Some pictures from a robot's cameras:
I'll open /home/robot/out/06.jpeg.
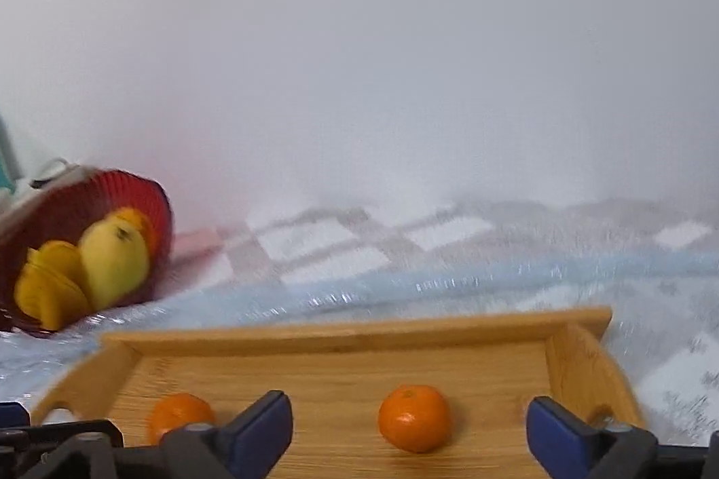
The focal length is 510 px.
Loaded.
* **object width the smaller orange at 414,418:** 3.9 cm
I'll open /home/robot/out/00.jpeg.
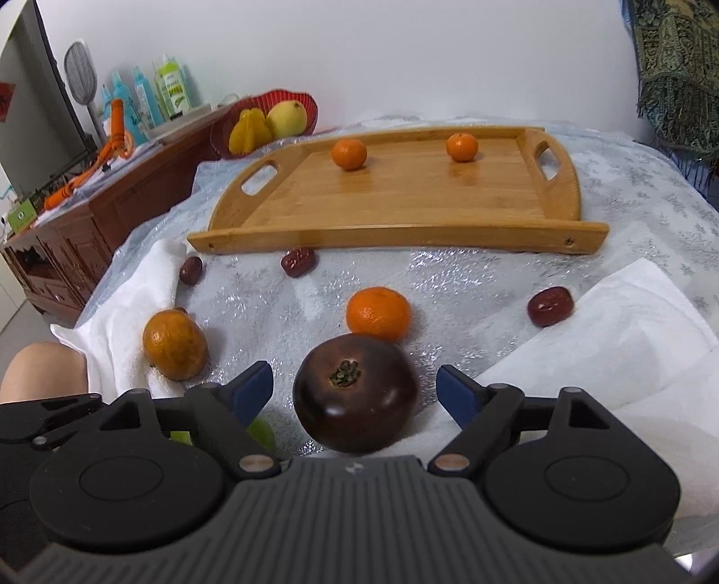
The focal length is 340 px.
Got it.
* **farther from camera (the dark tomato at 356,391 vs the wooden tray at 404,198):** The wooden tray
